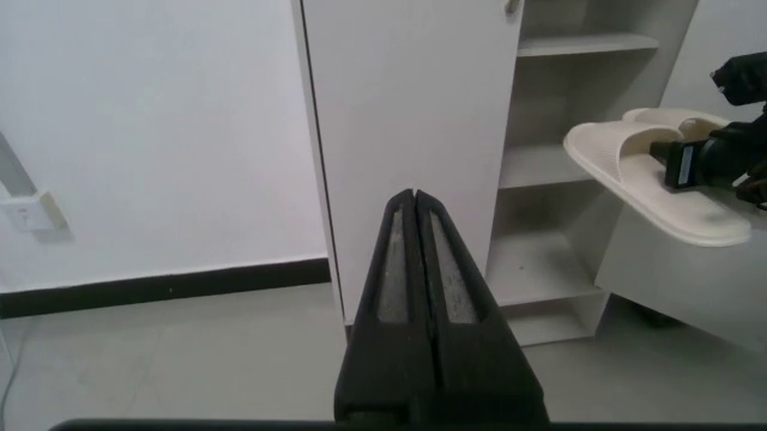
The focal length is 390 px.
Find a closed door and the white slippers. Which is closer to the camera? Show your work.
Closed door: at (408, 108), depth ≈ 42.6 cm
White slippers: at (648, 162), depth ≈ 35.1 cm
Compare the depths: 35.1 < 42.6
Answer: white slippers
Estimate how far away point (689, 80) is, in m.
0.45
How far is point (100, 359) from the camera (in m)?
0.70
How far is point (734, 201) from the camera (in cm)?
30.2
